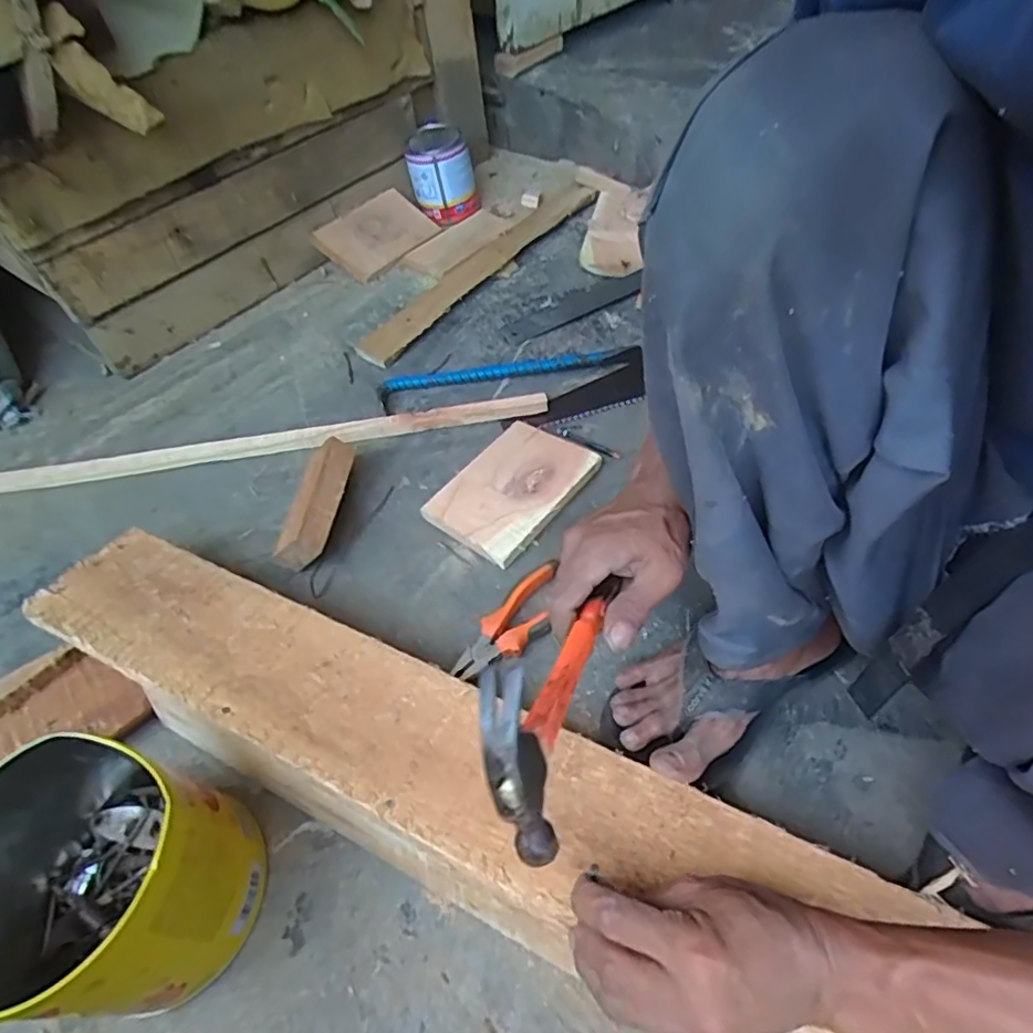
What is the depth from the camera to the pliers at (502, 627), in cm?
59.4
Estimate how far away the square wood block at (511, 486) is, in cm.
70.6
